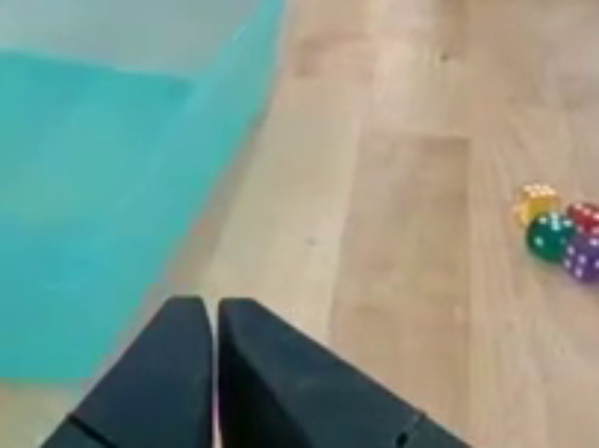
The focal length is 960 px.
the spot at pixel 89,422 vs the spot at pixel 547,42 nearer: The spot at pixel 89,422.
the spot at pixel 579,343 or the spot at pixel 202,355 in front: The spot at pixel 202,355.
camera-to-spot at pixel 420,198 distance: 414 mm.
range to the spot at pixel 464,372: 328 mm.
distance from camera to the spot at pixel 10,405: 295 mm.
